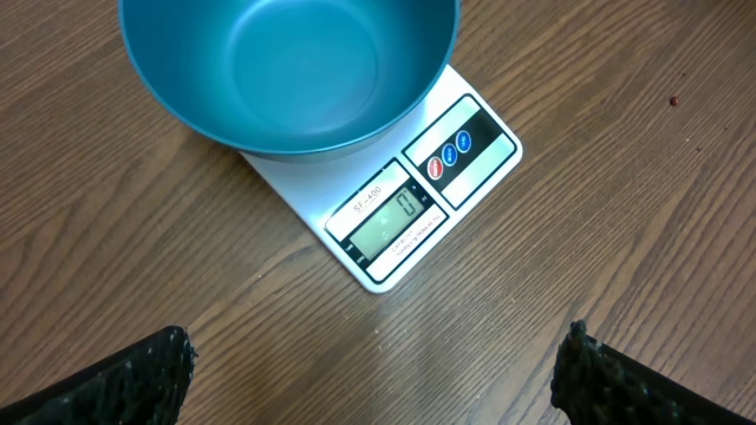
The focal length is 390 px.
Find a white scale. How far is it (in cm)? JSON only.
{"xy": [382, 200], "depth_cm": 25.7}
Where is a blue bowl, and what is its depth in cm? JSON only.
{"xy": [289, 76], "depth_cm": 25.1}
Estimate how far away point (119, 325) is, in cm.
24.8
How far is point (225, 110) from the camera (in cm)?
23.5
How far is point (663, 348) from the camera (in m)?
0.27
